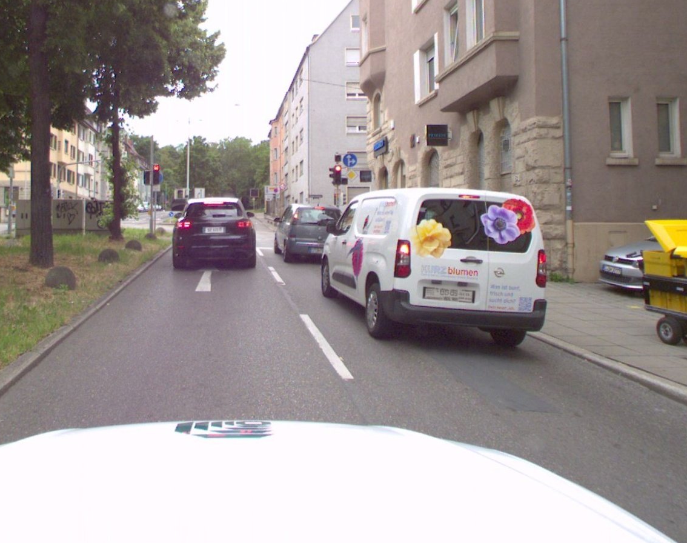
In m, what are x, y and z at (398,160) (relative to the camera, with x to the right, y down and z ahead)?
(1.86, -4.21, 22.95)

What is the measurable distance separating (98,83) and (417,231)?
475 inches

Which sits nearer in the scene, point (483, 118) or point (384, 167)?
point (483, 118)

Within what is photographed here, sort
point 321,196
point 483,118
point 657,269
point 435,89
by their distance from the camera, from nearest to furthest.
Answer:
1. point 657,269
2. point 483,118
3. point 435,89
4. point 321,196

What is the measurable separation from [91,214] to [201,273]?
992 centimetres

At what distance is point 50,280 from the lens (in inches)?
342

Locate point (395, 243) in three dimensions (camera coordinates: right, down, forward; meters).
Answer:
(0.49, -0.32, 6.78)

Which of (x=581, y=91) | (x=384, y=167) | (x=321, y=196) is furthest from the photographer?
(x=321, y=196)

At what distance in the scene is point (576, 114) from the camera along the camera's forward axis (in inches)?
526

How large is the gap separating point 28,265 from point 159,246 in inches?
317

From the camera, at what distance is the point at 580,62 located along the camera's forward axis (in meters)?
13.3

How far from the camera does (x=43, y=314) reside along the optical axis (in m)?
6.77

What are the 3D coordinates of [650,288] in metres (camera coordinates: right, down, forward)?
(3.62, 0.14, 8.33)

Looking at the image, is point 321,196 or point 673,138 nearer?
point 673,138

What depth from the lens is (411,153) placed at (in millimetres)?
21494

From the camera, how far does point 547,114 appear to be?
43.3 feet

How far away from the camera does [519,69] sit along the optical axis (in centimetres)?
1376

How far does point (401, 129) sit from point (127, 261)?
1300cm

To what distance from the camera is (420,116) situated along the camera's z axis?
67.2 feet

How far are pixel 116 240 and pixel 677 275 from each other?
14.8m

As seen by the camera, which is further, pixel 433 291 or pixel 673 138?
pixel 673 138

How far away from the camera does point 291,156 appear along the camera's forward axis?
58043mm

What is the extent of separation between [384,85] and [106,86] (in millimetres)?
12553
